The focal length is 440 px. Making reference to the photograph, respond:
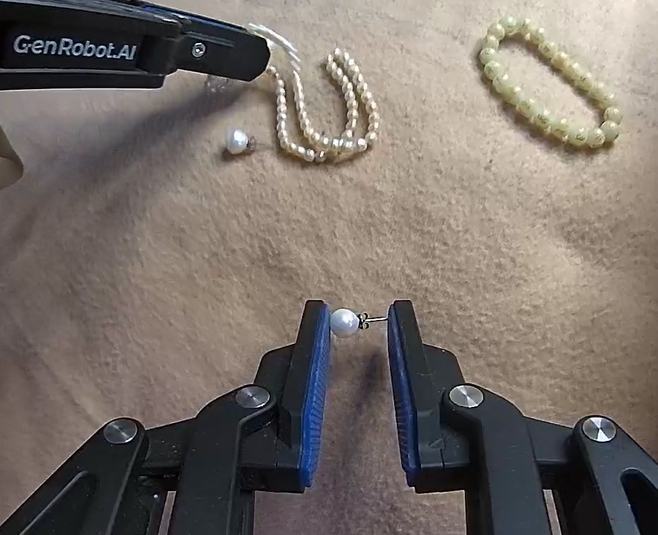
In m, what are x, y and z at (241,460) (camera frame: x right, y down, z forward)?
(-0.016, 0.034, 0.071)

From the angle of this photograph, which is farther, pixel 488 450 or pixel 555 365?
pixel 555 365

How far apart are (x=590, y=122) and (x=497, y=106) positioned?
40 millimetres

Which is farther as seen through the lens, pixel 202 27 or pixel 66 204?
pixel 66 204

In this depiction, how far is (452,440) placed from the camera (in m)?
0.08

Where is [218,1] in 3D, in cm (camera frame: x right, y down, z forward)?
(-6.2, -13.8, 19.4)

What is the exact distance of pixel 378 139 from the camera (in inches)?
6.09

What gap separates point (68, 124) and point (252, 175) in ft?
0.39

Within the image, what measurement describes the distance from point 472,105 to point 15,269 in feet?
0.72

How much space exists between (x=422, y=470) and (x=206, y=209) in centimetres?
12.2

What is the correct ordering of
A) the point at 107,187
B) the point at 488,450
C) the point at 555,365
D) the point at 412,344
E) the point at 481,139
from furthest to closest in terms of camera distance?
the point at 107,187, the point at 481,139, the point at 555,365, the point at 412,344, the point at 488,450

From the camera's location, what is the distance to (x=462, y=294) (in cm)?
13.5

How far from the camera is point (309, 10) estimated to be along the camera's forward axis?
7.09 inches

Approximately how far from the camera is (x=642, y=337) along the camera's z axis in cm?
11.9

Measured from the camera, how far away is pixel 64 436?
0.477 ft

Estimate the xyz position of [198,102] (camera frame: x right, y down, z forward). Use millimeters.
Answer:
(-58, -70, 174)

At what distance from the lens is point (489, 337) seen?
13.0 cm

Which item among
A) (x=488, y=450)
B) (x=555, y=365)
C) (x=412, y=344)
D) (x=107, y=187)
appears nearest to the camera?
(x=488, y=450)

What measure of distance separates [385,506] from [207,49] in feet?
0.53

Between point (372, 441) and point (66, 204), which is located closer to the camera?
point (372, 441)

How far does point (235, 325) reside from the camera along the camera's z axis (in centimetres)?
14.5

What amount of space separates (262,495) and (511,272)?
10.9 centimetres

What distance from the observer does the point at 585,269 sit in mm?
129
